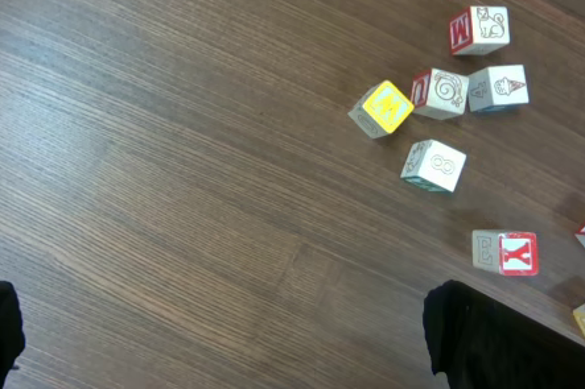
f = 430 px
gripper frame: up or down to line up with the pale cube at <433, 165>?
down
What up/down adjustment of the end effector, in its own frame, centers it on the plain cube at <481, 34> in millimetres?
10 up
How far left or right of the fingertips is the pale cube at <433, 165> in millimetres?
149 right
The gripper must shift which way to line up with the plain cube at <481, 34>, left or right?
right
